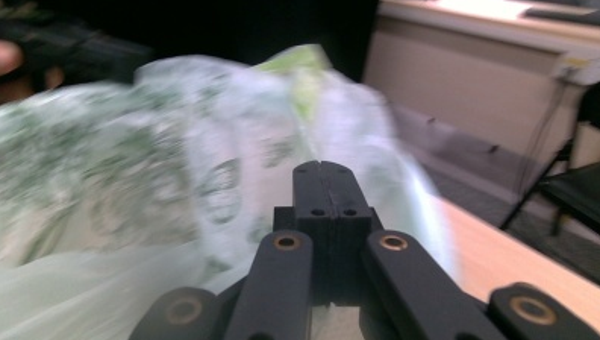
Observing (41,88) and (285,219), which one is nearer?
(285,219)

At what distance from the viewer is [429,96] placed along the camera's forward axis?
5.424 feet

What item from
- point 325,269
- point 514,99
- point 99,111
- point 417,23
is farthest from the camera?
point 417,23

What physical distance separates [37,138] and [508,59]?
157.0 centimetres

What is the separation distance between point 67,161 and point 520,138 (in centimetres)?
163.2

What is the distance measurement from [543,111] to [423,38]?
590mm

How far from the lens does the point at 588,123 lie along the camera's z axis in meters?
0.910

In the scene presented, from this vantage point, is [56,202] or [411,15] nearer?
[56,202]

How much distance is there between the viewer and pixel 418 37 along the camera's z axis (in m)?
1.564

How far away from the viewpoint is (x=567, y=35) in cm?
117.6

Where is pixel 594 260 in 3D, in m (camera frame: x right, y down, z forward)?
(1.153, 0.353, 1.319)

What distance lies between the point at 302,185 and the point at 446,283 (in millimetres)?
53

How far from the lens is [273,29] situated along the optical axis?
1.617m

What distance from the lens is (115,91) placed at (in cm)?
22.6

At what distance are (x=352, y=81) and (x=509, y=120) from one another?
27.43 inches

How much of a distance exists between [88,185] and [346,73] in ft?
4.875

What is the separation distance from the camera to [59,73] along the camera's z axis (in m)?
0.231

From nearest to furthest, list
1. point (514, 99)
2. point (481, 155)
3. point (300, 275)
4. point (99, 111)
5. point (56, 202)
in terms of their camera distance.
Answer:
point (300, 275), point (56, 202), point (99, 111), point (514, 99), point (481, 155)

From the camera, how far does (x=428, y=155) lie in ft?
6.164

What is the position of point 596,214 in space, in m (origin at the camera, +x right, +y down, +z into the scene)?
(0.811, 0.122, 0.921)

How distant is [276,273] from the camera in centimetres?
6.1

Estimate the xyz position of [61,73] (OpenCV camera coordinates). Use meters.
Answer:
(-0.173, -0.070, 0.231)

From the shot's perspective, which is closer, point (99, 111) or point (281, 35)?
point (99, 111)
